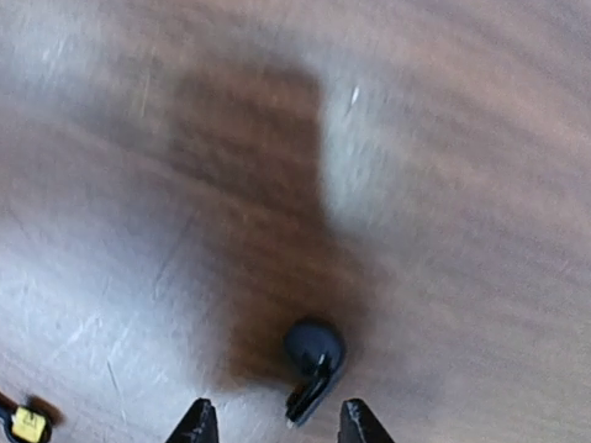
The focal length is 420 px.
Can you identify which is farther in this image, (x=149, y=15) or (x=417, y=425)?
(x=417, y=425)

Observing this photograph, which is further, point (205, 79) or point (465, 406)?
point (465, 406)

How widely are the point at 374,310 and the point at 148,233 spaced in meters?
0.061

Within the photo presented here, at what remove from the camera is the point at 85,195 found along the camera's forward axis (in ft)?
0.319

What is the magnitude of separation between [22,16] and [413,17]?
0.105 meters

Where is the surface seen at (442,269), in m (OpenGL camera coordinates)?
(0.039, -0.013, -0.105)

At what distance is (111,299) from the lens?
103mm

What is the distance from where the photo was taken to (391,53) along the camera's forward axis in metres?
0.095

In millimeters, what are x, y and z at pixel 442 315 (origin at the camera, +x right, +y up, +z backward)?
(40, -26, -108)

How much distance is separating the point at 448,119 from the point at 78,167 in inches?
3.72

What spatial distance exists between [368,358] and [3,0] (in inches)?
5.66

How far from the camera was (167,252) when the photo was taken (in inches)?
3.98

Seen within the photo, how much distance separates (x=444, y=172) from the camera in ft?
0.331

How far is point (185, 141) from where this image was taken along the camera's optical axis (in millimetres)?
96

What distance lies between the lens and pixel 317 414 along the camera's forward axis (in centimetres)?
11.2

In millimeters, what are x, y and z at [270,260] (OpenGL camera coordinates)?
(-6, -10, -103)

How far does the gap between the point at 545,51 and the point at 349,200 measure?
7.1 centimetres

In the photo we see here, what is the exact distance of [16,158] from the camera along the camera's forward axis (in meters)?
0.094

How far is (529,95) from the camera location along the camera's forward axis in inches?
3.87

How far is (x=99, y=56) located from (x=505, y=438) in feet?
0.558
